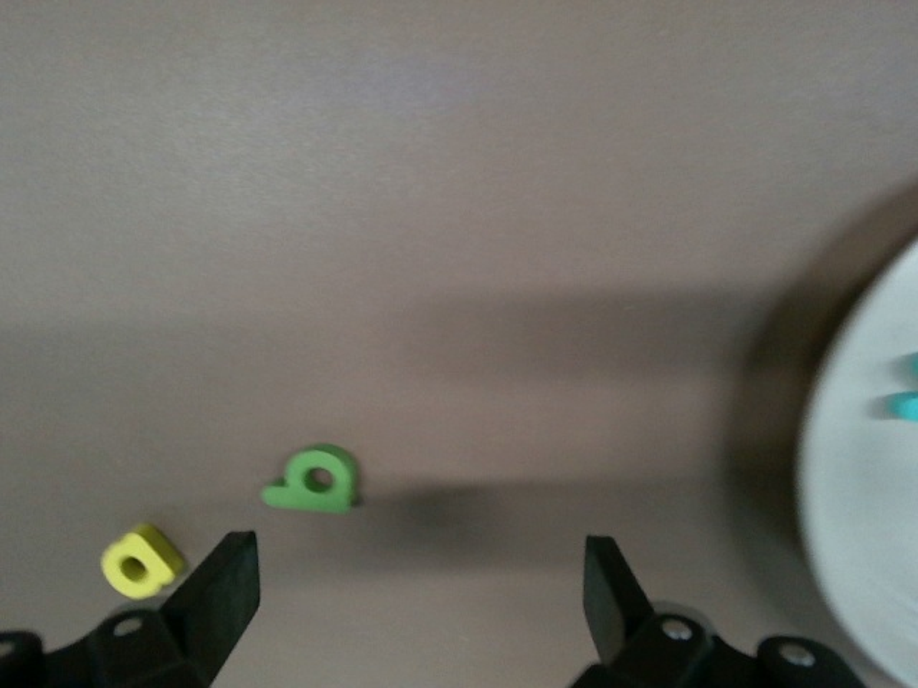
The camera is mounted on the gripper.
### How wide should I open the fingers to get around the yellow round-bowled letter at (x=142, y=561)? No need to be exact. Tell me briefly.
My estimate is 3 centimeters.

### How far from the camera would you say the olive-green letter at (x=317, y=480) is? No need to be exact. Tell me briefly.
Close to 21 centimeters.

